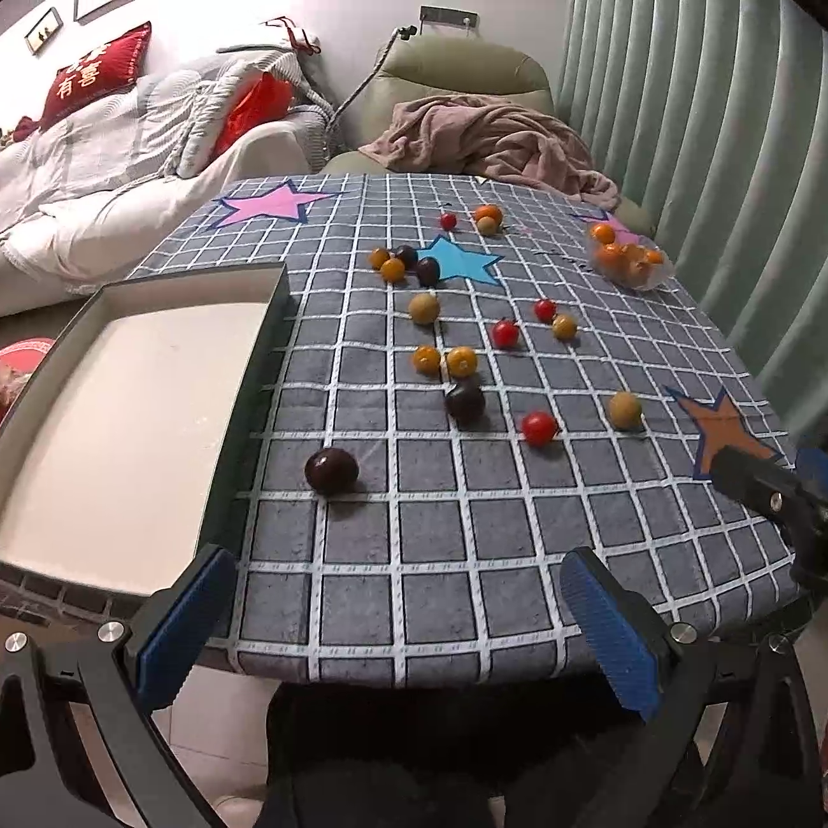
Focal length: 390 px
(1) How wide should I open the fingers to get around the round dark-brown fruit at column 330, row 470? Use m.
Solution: 0.028
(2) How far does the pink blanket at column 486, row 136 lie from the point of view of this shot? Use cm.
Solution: 84.2
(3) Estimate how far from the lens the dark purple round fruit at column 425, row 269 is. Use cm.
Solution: 34.7
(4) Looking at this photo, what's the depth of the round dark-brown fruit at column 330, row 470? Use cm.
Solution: 20.3
